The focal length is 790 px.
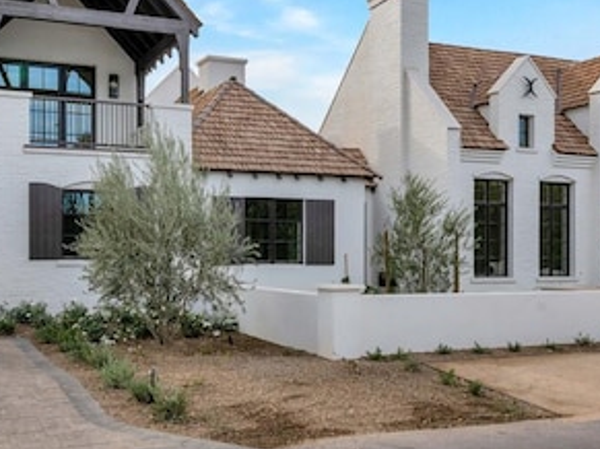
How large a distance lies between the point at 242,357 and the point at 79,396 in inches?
139

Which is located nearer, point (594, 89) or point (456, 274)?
point (456, 274)

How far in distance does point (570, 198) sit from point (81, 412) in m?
16.6

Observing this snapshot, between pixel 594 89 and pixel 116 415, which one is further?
pixel 594 89

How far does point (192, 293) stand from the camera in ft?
42.4

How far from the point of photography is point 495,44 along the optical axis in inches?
982

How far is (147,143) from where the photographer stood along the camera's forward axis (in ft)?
44.4

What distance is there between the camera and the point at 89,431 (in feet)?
25.3

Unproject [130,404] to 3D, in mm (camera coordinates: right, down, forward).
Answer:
(-1893, 2009, 8799)

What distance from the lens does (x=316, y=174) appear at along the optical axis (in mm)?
18945

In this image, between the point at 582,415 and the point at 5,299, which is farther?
the point at 5,299

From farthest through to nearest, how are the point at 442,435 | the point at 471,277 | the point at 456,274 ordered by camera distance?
1. the point at 471,277
2. the point at 456,274
3. the point at 442,435

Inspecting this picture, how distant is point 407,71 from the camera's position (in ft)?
67.2

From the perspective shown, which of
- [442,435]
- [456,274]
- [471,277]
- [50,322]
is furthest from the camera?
[471,277]

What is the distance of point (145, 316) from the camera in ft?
43.6

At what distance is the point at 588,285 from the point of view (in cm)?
2157

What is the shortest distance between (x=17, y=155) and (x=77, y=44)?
3.82 m

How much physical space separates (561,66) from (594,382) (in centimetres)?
1566

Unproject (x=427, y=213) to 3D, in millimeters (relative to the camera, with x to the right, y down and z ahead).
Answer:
(2802, -263, 17916)

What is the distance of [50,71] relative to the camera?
1768cm

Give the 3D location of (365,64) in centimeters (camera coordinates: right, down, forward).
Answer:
(180, -443, 2206)

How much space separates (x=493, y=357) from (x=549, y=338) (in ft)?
5.28

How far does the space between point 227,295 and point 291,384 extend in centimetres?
363
